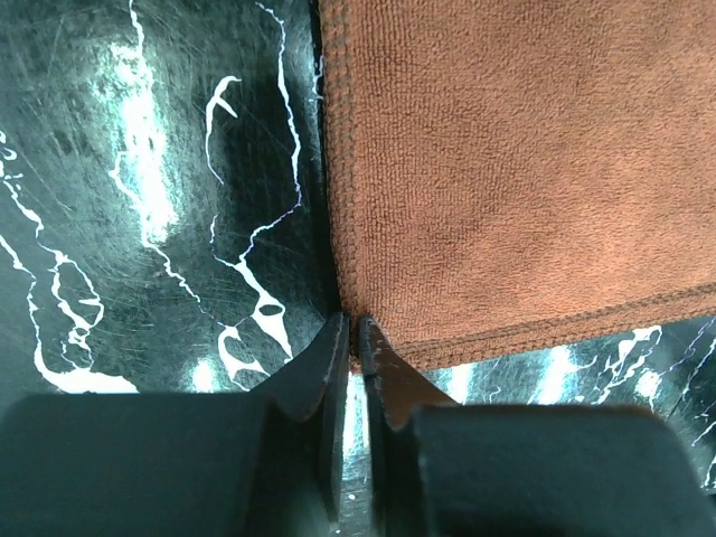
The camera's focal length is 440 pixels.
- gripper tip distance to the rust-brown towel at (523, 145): 80 mm
